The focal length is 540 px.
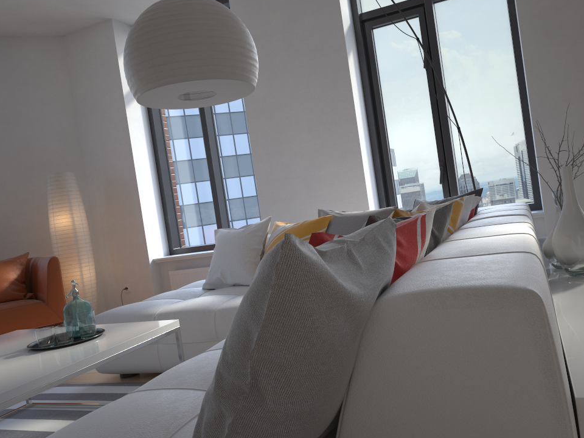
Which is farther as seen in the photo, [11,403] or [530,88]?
[530,88]

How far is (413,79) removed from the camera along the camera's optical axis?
15.4 ft

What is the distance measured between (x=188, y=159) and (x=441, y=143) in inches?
102

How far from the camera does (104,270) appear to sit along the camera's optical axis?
221 inches

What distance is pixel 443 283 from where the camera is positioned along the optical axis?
0.89 m

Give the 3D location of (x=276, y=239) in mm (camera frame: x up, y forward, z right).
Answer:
(-137, 3527, -101)

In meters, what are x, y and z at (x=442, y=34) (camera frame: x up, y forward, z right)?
(1.56, 4.56, 1.27)

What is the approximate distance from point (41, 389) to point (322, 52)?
3494 millimetres

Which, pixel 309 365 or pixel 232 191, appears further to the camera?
pixel 232 191

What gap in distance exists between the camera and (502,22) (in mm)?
4375

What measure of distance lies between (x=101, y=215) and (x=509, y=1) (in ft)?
13.9

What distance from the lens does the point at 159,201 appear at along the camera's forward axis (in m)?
5.64

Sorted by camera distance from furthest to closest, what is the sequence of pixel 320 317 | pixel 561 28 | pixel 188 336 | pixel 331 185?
pixel 331 185 → pixel 561 28 → pixel 188 336 → pixel 320 317

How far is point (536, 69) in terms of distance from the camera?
3.88m

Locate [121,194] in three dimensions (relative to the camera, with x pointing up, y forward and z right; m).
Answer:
(0.24, 5.45, -1.71)

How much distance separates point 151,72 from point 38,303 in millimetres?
2848

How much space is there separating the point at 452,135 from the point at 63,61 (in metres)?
3.96

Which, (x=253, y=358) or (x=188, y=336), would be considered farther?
(x=188, y=336)

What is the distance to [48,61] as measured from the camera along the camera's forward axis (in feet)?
18.2

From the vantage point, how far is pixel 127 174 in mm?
5399

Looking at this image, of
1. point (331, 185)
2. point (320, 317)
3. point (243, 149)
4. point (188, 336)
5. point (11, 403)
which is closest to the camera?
point (320, 317)

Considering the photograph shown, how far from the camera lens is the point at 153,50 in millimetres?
2189

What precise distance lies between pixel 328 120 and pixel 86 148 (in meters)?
2.65
